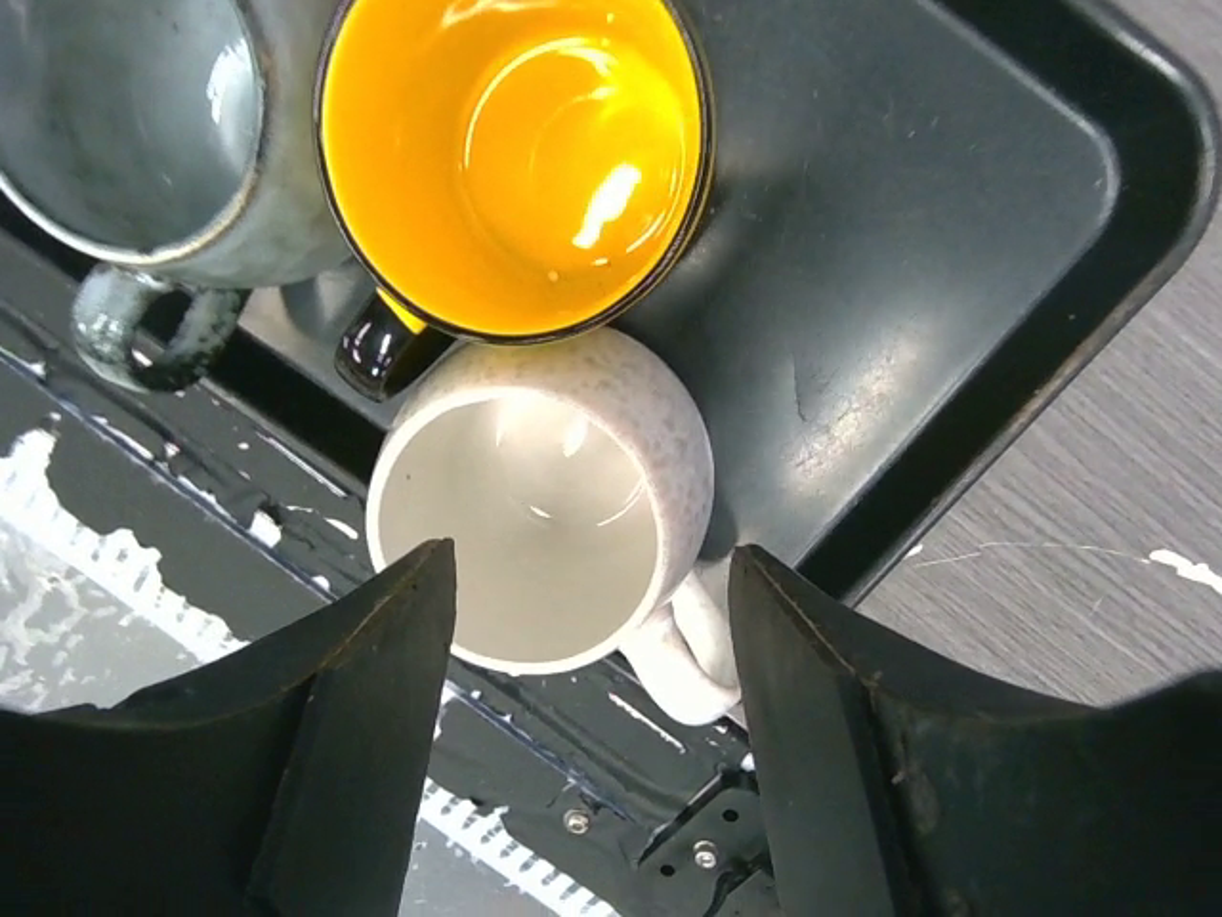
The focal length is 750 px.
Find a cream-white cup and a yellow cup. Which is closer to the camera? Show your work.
Cream-white cup: at (558, 457), depth ≈ 25.9 cm
Yellow cup: at (516, 148), depth ≈ 22.8 cm
Comparison: 22.8 < 25.9
Answer: yellow cup
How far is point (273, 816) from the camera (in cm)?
6.6
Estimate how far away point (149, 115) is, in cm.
21.9
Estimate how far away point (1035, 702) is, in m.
0.076
